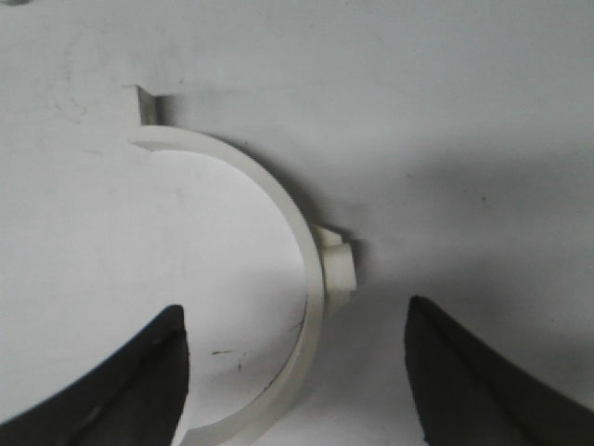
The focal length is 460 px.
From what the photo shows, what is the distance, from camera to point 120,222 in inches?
7.26

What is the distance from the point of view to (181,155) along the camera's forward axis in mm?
185

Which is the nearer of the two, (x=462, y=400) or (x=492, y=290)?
(x=462, y=400)

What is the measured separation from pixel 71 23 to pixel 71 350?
0.431 feet

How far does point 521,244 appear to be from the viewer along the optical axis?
0.597ft

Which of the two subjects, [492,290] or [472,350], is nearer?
[472,350]

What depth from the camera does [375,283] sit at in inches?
7.20

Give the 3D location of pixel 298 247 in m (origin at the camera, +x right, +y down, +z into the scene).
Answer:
(0.002, 0.014, 0.184)

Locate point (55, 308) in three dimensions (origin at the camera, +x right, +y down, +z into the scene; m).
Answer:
(-0.095, 0.038, 0.184)

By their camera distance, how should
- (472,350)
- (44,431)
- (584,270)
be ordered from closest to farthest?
(44,431) < (472,350) < (584,270)

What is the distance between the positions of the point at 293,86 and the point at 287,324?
3.77 inches

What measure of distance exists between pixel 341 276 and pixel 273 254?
0.03 metres

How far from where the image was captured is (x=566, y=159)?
0.600 feet

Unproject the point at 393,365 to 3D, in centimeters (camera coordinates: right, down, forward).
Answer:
(3.9, 6.1, 18.2)

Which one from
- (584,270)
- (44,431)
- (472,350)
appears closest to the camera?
(44,431)

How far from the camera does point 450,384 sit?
3.46 inches

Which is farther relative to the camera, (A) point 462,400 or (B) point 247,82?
(B) point 247,82

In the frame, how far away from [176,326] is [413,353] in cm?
5.6

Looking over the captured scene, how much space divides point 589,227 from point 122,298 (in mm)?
187

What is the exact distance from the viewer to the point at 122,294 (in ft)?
0.60

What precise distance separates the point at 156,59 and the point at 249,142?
50mm

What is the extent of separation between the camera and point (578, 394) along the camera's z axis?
180mm

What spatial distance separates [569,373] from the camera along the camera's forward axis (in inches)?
7.10
